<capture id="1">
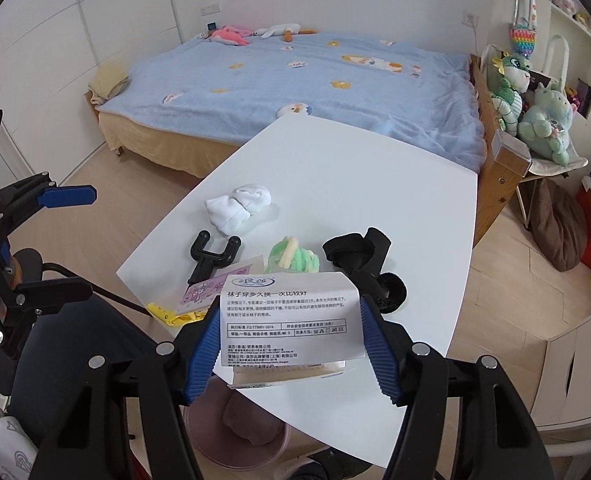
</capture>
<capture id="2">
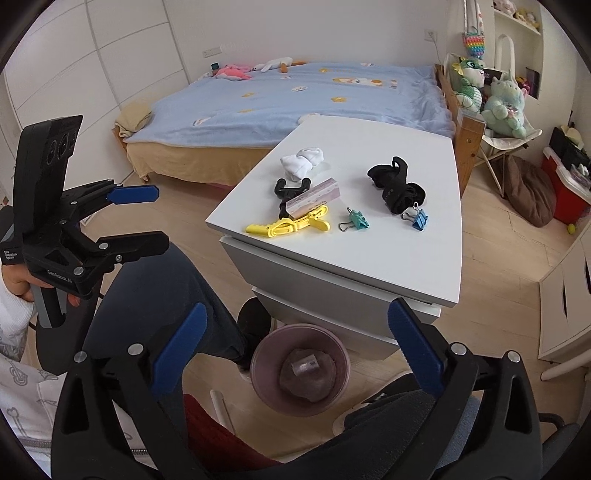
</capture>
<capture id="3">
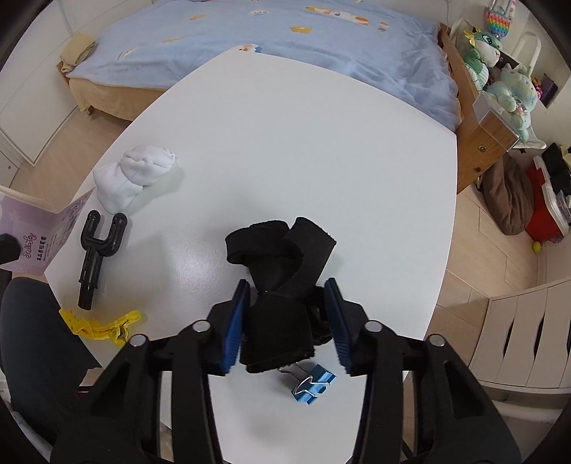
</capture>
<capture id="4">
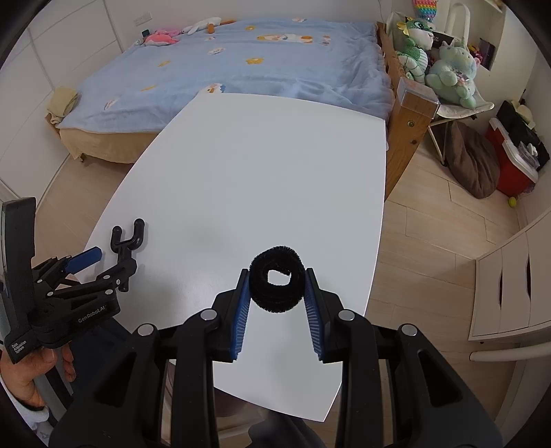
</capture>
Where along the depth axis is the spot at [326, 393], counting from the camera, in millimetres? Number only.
130
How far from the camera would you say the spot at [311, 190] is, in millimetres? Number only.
219
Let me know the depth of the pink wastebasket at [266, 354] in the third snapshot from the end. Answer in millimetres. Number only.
478
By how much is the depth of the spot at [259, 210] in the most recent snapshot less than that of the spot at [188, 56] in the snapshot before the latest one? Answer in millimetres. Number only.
128
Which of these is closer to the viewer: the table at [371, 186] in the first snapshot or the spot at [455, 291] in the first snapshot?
spot at [455, 291] in the first snapshot
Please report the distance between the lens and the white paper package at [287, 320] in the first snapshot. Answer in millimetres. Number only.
105
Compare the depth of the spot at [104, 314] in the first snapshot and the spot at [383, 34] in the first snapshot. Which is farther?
spot at [383, 34] in the first snapshot
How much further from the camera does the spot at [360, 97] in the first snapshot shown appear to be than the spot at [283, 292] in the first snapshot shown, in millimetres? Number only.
495
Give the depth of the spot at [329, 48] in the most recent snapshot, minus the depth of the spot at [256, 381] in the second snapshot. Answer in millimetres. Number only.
218
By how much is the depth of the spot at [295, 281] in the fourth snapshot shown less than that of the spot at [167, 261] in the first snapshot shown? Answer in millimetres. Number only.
138
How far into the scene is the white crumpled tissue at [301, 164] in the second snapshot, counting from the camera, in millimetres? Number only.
326
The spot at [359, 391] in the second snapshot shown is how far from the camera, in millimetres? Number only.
518
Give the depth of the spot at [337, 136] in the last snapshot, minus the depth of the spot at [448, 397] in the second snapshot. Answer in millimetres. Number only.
211
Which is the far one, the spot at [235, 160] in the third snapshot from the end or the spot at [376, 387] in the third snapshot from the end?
spot at [235, 160] in the third snapshot from the end
